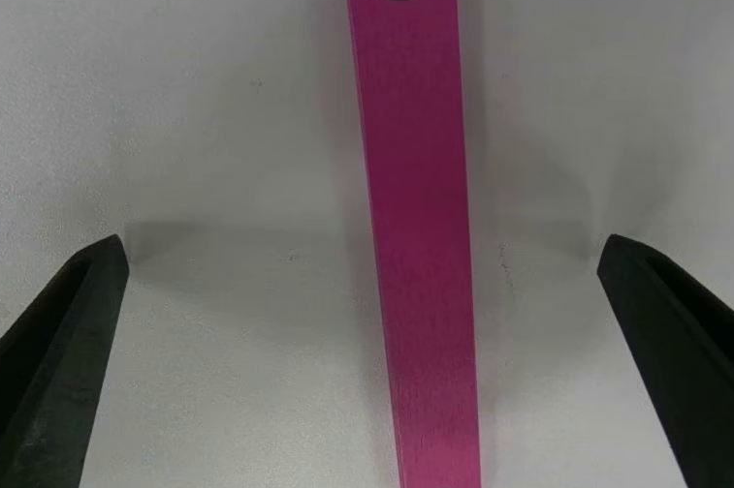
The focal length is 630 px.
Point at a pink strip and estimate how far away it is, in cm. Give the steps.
Pixel: (418, 230)
Endpoints: (374, 237), (469, 229)
Apparent size = √((469 - 374)² + (237 - 229)²) = 95 px
Physical size ≈ 1.8 cm
Distance = focal length · physical size / apparent size = 630 · 1.8 / 95 = 11.9 cm
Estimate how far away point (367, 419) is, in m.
0.144
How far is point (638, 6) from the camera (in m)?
0.111
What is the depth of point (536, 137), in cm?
11.9
